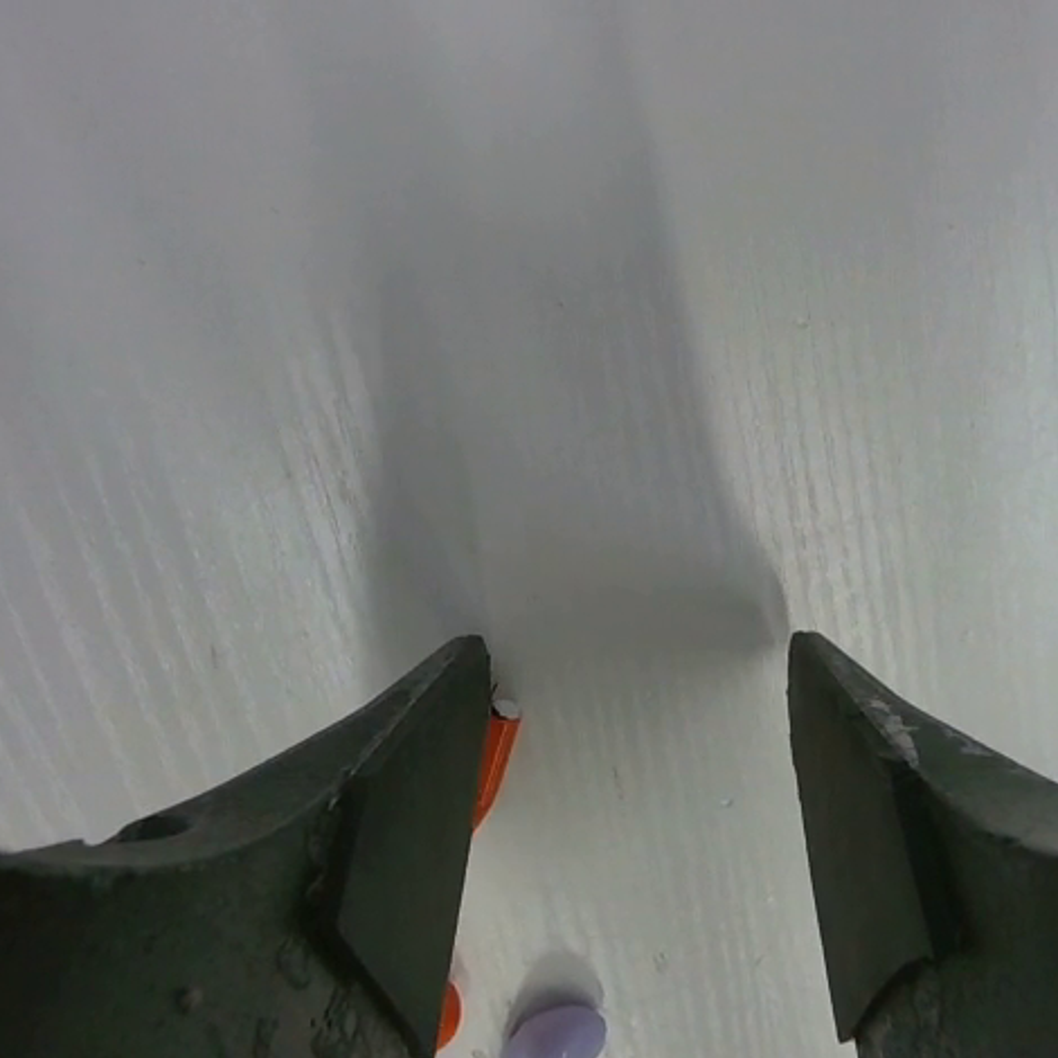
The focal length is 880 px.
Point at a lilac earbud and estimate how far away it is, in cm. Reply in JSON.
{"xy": [557, 1045], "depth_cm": 16.7}
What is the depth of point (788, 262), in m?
0.133
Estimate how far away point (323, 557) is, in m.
0.140
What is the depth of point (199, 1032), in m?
0.058
